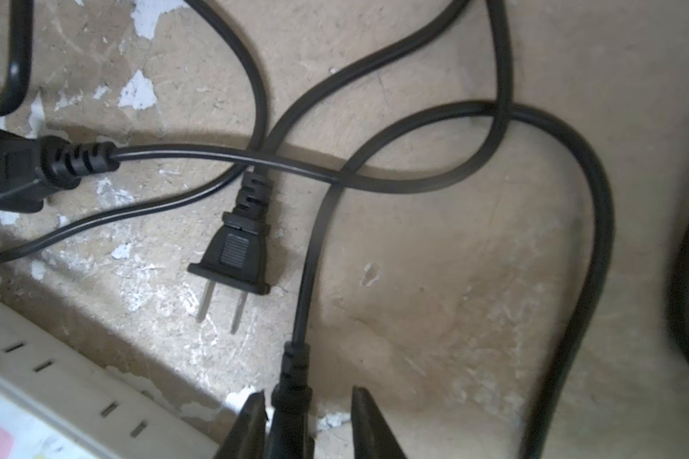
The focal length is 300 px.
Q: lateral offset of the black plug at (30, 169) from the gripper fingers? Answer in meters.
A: left: 0.098
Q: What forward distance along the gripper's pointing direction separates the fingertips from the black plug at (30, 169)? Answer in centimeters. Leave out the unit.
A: 4.2
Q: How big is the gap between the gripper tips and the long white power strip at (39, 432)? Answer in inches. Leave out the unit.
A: 3.5
